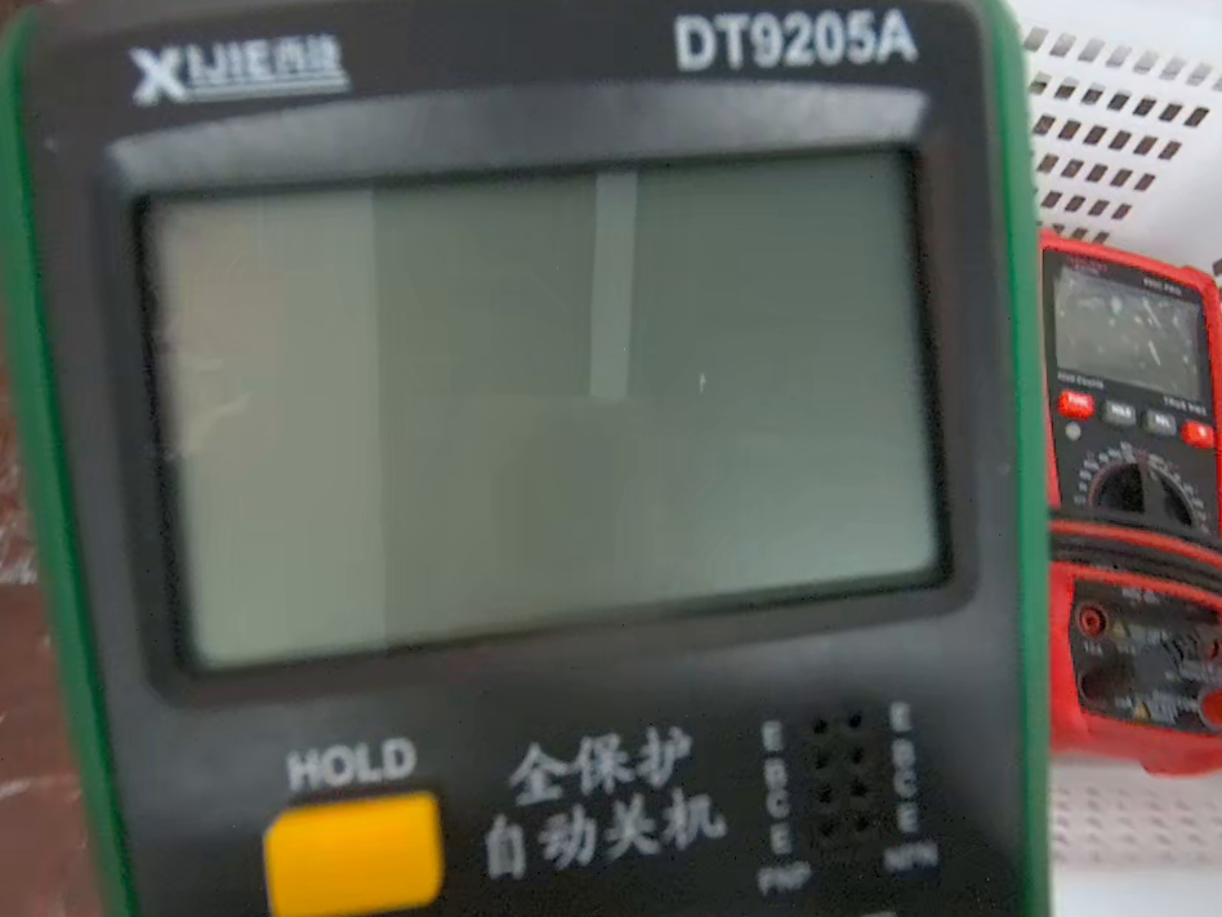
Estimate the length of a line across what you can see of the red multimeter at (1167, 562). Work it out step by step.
True span ≈ 17.0 cm
Endpoints: (1161, 263), (1172, 774)
Span in pixels = √((1172 - 1161)² + (774 - 263)²) = 511 px
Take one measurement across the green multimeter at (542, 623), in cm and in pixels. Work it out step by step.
True span ≈ 7.2 cm
Endpoints: (59, 645), (1041, 601)
Span in pixels = √((1041 - 59)² + (645 - 601)²) = 983 px
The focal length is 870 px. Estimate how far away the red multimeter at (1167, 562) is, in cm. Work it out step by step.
Distance from the camera = focal length × true span / span in pixels = 870 × 17.0 / 511 = 28.9 cm
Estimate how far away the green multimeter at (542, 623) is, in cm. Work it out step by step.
Distance from the camera = focal length × true span / span in pixels = 870 × 7.2 / 983 = 6.4 cm
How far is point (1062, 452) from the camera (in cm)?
28.6
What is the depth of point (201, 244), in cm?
6.1
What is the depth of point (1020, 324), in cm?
6.7
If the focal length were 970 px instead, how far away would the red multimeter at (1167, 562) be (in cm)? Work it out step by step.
Distance from the camera = focal length × true span / span in pixels = 970 × 17.0 / 511 = 32.3 cm
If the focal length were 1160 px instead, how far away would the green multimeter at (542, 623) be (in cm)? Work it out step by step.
Distance from the camera = focal length × true span / span in pixels = 1160 × 7.2 / 983 = 8.5 cm
